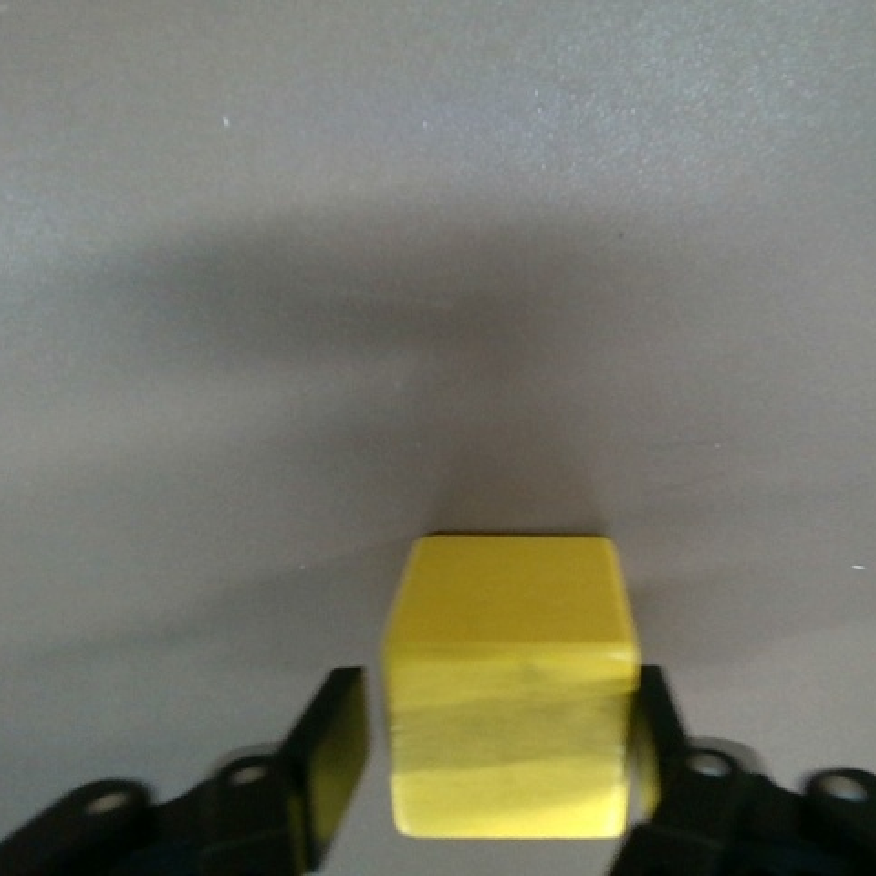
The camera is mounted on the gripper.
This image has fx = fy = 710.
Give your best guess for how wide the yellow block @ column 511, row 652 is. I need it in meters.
0.050 m
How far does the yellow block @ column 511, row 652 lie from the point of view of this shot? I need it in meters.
0.142 m
